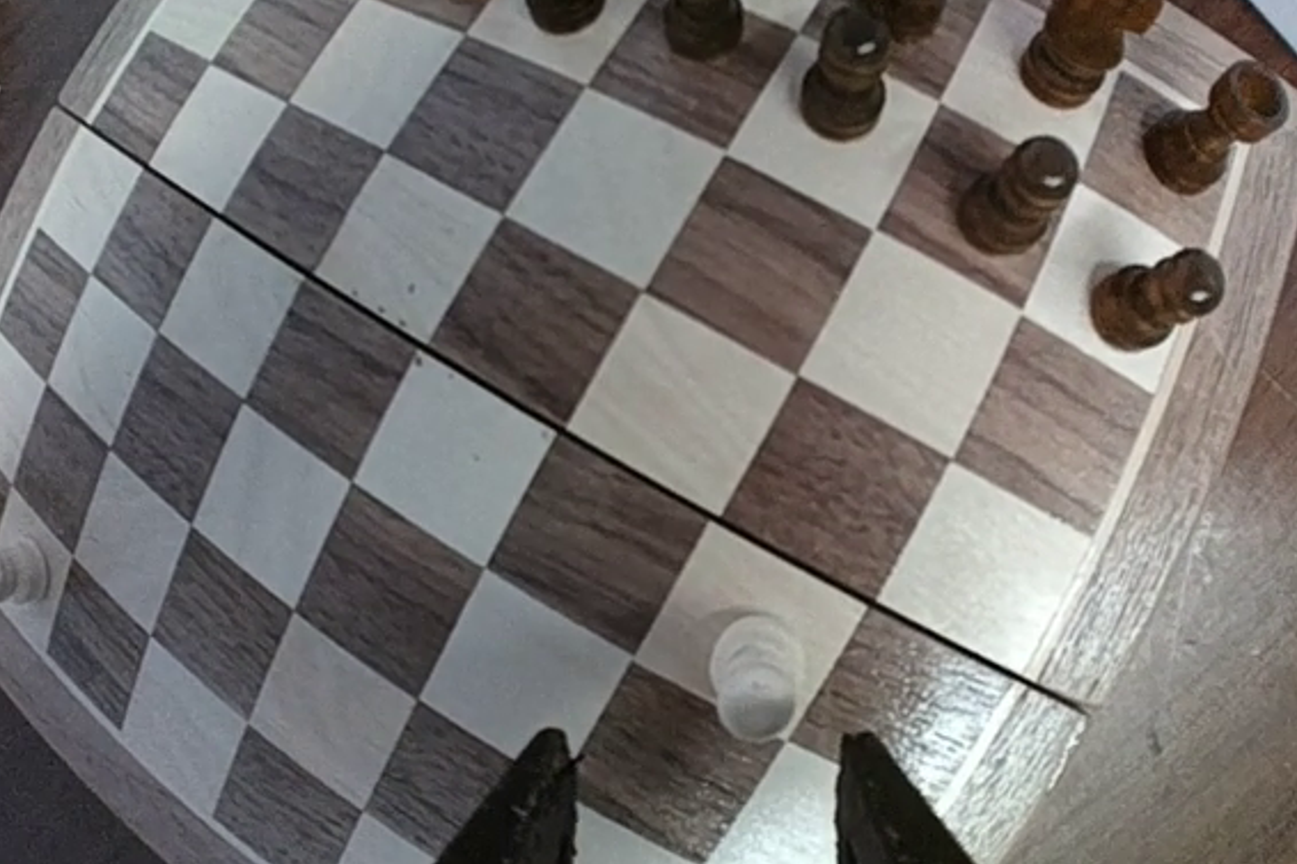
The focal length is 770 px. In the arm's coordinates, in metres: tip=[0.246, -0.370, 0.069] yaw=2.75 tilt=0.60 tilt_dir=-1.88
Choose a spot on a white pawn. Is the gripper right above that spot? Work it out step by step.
White pawn: at (757, 665)
Where the gripper would land: (717, 707)
Error right in the image: about 0.007 m
Error up in the image: about 0.012 m
Image right, in the arm's axes = (cos(yaw), sin(yaw)) = (cos(2.75), sin(2.75)) = (-0.924, 0.382)
Image up, in the arm's axes = (-sin(yaw), cos(yaw)) = (-0.382, -0.924)
Move = error right * image right + error up * image up = 0.007 * (-0.924, 0.382) + 0.012 * (-0.382, -0.924) = (-0.011, -0.008) m
Target = tip + move = (0.246, -0.370) + (-0.011, -0.008) = (0.235, -0.378) m
Distance to move = sqrt((-0.011)^2 + (-0.008)^2) = 0.014 m
Lined up (within 0.02 m)? 0.014 < 0.02, so yes
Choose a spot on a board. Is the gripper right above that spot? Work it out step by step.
Board: at (445, 356)
Where the gripper would land: (717, 707)
Error right in the image: about -0.049 m
Error up in the image: about 0.062 m
Image right, in the arm's axes = (cos(yaw), sin(yaw)) = (cos(2.75), sin(2.75)) = (-0.924, 0.382)
Image up, in the arm's axes = (-sin(yaw), cos(yaw)) = (-0.382, -0.924)
Move = error right * image right + error up * image up = -0.049 * (-0.924, 0.382) + 0.062 * (-0.382, -0.924) = (0.022, -0.076) m
Target = tip + move = (0.246, -0.370) + (0.022, -0.076) = (0.268, -0.446) m
Distance to move = sqrt(0.022^2 + (-0.076)^2) = 0.079 m
Lined up (within 0.02 m)? 0.079 >= 0.02, so no
